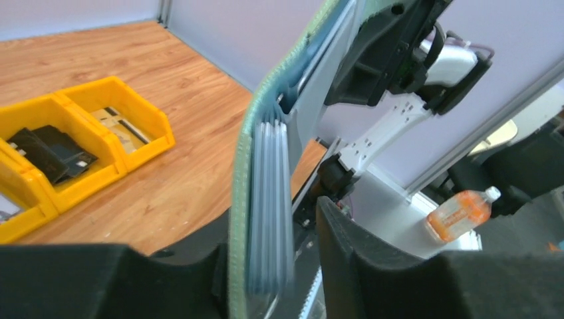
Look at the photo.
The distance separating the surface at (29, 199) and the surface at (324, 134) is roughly 0.77 m.
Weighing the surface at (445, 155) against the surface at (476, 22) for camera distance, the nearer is the surface at (476, 22).
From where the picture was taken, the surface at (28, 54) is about 0.62 m away.
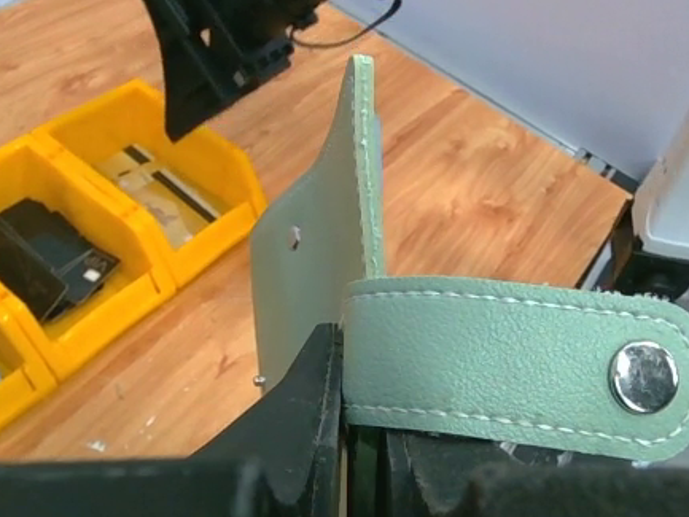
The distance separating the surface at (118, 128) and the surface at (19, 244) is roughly 0.16 m.
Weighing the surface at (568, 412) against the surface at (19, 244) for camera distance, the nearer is the surface at (568, 412).
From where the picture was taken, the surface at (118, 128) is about 0.67 m away.
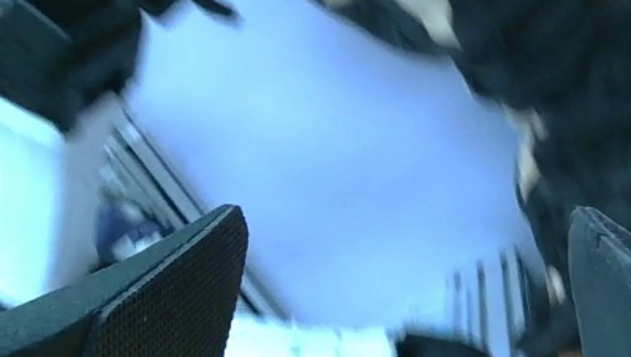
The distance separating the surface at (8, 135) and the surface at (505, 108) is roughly 0.33 m.
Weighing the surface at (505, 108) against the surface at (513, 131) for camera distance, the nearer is the surface at (505, 108).
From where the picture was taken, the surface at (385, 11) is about 0.53 m away.
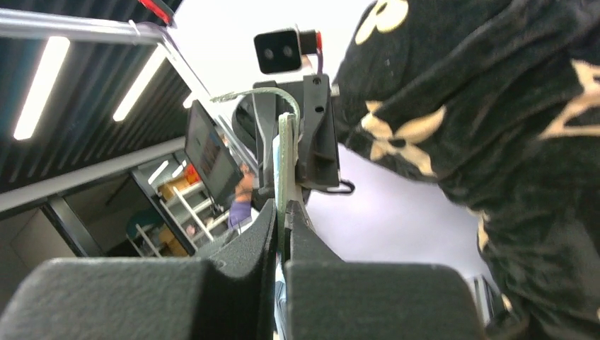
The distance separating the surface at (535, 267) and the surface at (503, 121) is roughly 0.21 m.
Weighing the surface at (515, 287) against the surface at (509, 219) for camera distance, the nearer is the surface at (509, 219).
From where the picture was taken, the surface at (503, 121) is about 0.36 m away.
